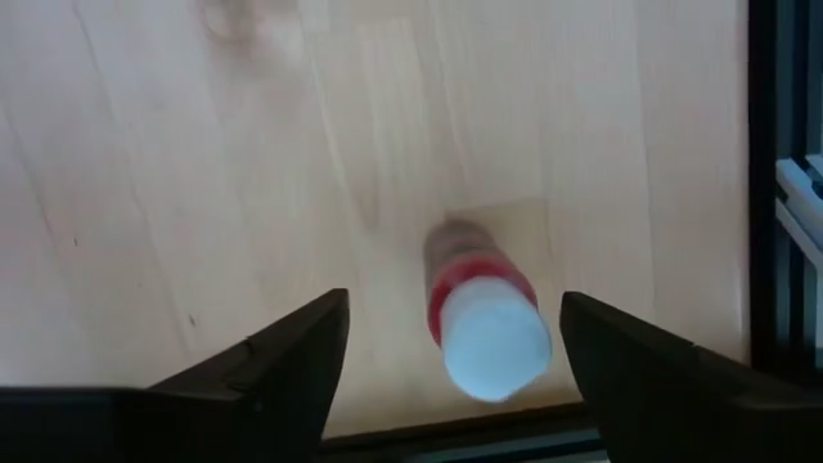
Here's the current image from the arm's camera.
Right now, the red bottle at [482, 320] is 1.1 cm from the gripper tips.
